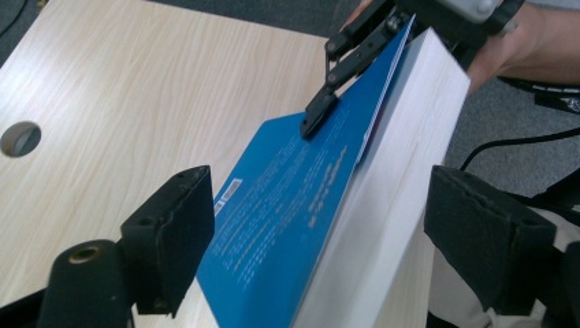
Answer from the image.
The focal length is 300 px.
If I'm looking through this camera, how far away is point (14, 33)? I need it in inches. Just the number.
49.6
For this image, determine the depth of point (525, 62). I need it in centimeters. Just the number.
25.2
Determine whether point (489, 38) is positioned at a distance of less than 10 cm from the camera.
No.
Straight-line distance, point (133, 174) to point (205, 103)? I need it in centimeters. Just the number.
12.5
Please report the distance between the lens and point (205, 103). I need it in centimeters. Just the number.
38.6
